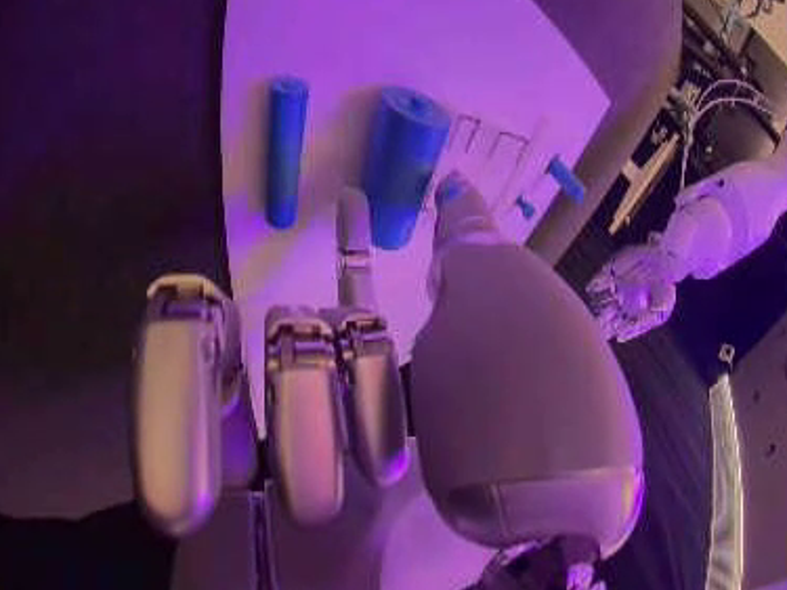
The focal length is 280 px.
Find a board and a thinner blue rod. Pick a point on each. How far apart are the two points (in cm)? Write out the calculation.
Board: at (330, 9), depth: about 8.3 cm
Thinner blue rod: at (284, 148), depth: about 9.3 cm
Difference across the image: about 4.4 cm
Depth difference = 9.3 - 8.3 = 1.0 cm
Straight-line distance = sqrt(difference across the image^2 + depth difference^2) = sqrt(4.4^2 + 1.0^2) = 4.5 cm
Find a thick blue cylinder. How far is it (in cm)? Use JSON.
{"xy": [401, 164], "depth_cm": 11.7}
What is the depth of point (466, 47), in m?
0.13
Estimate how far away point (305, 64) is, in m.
0.09
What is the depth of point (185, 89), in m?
0.07
